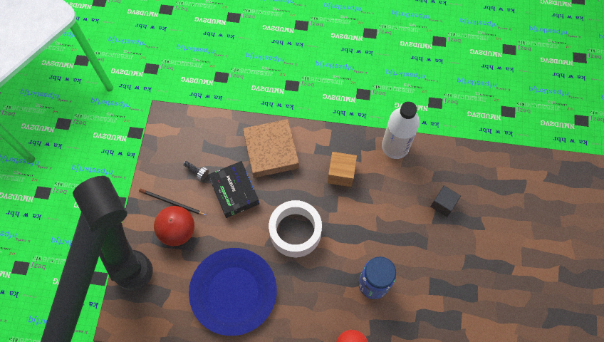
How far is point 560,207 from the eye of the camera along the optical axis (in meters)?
1.290

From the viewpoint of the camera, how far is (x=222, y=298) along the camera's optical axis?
3.994 feet

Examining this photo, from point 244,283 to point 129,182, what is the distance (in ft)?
3.737

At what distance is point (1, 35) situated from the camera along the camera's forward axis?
6.280ft

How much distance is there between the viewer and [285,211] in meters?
1.248

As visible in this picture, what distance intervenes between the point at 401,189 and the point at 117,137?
4.365 ft

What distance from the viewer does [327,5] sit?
8.229 feet

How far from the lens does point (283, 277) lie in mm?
1236

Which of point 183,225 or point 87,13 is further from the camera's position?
point 87,13

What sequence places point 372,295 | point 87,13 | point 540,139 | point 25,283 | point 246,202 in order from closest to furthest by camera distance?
point 372,295, point 246,202, point 25,283, point 540,139, point 87,13

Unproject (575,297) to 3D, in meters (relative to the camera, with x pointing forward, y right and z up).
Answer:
(1.225, 0.526, -0.244)

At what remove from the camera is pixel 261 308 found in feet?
3.949

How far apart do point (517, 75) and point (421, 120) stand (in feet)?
1.384

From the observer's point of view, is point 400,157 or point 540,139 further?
point 540,139

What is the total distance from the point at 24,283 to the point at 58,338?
4.210 ft

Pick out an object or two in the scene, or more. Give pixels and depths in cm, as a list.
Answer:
- block [445, 201]: 125.2 cm
- bottle [401, 131]: 121.0 cm

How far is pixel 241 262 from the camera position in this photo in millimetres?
1237

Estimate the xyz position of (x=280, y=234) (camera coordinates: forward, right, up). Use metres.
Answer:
(1.267, -0.043, -0.127)
